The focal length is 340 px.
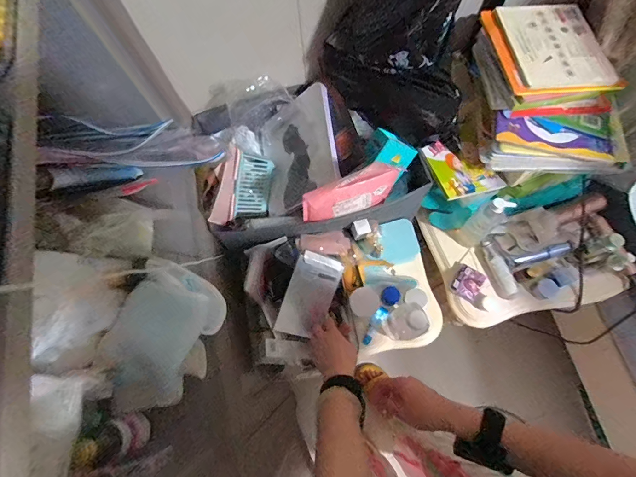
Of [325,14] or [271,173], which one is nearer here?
[325,14]

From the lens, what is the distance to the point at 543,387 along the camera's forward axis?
1.069m

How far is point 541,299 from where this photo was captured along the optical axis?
738 millimetres

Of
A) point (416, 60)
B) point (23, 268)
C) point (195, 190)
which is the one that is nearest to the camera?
point (23, 268)

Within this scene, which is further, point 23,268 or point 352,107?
point 352,107

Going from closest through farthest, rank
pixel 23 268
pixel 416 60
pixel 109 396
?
pixel 23 268 < pixel 109 396 < pixel 416 60

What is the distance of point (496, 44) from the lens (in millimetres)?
607

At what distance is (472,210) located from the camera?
2.521 ft

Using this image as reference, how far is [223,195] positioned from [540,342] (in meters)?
1.049

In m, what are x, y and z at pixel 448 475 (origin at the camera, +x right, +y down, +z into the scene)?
(0.246, 0.446, 0.635)

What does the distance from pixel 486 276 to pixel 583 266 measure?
20.9cm

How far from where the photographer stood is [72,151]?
1.518 feet

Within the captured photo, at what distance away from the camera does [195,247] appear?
2.066 feet

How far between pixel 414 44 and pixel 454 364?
1.069 metres

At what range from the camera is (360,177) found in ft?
1.757

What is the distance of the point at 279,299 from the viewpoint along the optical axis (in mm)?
683

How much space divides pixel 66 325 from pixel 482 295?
75.4 cm

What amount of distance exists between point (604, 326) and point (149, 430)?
3.523ft

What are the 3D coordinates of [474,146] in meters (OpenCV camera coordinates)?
(0.324, -0.190, 0.696)

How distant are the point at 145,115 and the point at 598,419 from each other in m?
1.384

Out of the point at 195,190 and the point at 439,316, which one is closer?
the point at 195,190

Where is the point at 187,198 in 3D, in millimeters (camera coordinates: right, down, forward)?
(-244, -75, 632)

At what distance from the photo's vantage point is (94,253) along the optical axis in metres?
0.488
